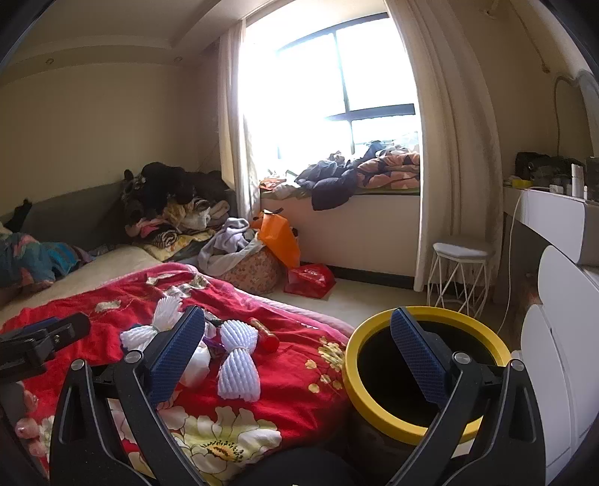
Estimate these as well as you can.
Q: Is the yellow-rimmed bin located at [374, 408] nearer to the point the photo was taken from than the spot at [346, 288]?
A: yes
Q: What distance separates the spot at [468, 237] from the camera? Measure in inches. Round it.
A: Depth: 39 in.
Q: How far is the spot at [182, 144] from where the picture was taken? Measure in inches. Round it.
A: About 92 in from the camera.
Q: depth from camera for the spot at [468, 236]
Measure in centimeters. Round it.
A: 102 cm or so.
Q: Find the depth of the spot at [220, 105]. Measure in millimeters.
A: Its depth is about 1786 mm.
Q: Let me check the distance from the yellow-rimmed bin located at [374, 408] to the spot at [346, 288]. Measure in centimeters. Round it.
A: About 145 cm, straight-line.
